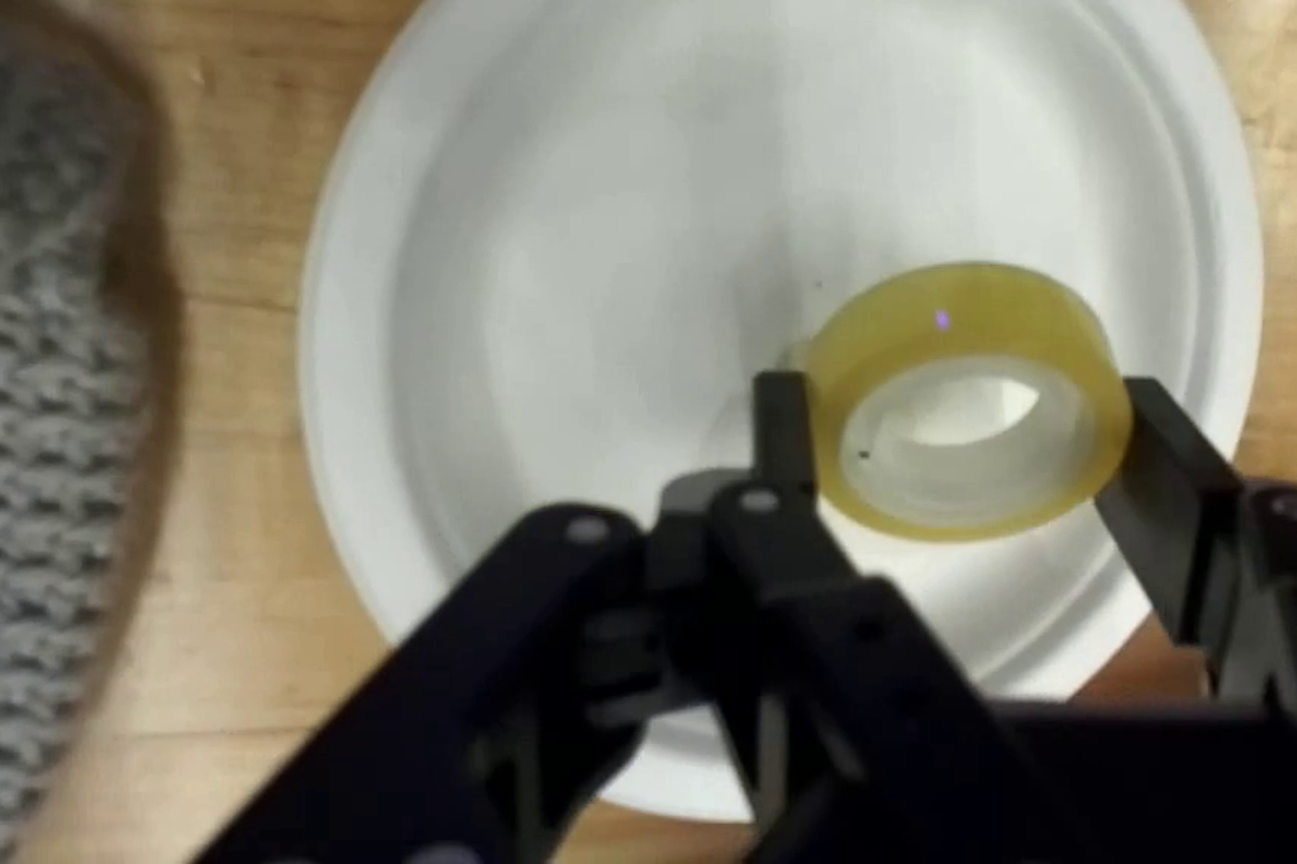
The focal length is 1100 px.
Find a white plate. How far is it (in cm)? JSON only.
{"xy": [701, 84], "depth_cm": 16.3}
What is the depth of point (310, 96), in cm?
16.1
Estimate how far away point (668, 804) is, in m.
0.17
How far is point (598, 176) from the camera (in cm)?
16.2
